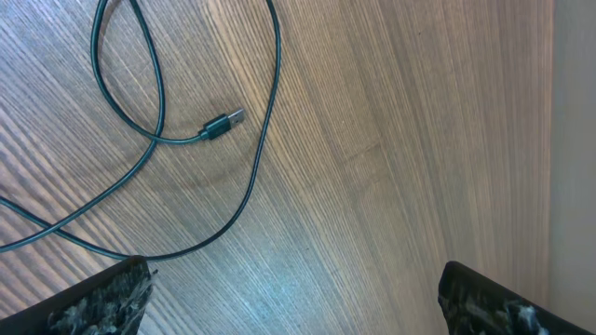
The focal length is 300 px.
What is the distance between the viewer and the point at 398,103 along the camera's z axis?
11.22 inches

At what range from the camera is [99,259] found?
0.672 feet

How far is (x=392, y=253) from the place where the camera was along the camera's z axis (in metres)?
0.34

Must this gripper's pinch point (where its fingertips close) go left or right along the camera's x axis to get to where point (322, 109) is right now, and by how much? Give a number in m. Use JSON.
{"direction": "right", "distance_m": 0.021}

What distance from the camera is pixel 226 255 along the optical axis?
24.8cm

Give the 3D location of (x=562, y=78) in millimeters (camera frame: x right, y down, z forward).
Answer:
(342, -117, 387)

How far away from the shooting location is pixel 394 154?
0.985 ft

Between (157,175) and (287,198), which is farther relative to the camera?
(287,198)

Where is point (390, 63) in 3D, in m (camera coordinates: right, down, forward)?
(0.082, -0.094, 0.269)

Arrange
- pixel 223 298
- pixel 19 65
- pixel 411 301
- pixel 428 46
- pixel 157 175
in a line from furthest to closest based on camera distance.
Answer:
1. pixel 411 301
2. pixel 428 46
3. pixel 223 298
4. pixel 157 175
5. pixel 19 65

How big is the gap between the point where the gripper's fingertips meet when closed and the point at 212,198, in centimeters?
14.9

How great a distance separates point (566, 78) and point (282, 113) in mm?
394

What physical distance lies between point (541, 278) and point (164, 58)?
0.70 meters

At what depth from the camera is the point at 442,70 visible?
0.30 metres

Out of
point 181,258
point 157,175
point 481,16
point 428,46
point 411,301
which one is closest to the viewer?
point 157,175

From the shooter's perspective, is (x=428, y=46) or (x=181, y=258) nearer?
(x=181, y=258)

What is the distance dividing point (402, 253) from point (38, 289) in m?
0.33

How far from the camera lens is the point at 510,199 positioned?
0.43 m

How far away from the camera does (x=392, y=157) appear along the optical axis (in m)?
0.30

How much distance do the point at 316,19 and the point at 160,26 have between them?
11.0cm

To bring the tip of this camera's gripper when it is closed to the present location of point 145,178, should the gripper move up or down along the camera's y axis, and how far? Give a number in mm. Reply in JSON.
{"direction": "up", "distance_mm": 27}

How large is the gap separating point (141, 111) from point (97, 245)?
3.76 inches

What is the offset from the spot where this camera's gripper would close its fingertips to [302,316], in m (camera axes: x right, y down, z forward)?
(0.005, 0.117, 0.210)

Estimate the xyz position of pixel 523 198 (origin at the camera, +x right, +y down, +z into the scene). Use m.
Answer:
(0.333, 0.045, 0.442)

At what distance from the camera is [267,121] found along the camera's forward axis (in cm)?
23.1

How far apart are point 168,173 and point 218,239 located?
6.7 cm

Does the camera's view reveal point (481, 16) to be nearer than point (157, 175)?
No
